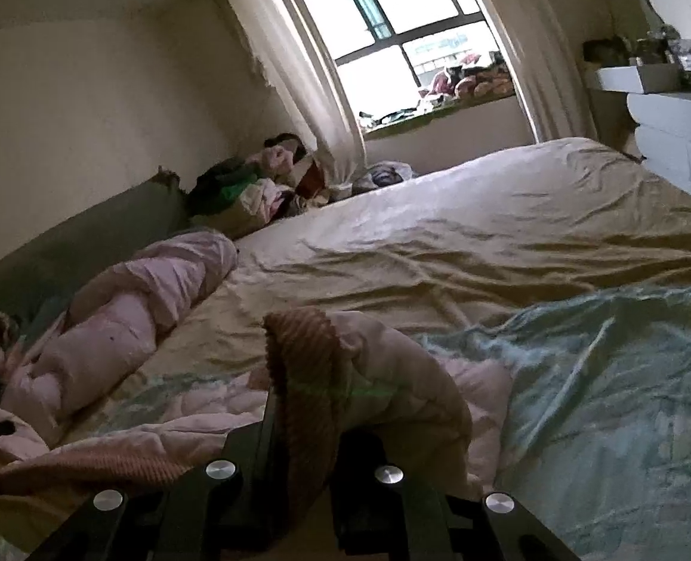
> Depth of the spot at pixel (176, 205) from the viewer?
roughly 2.07 m
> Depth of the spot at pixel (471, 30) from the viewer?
roughly 2.53 m
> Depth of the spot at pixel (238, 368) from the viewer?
roughly 0.70 m
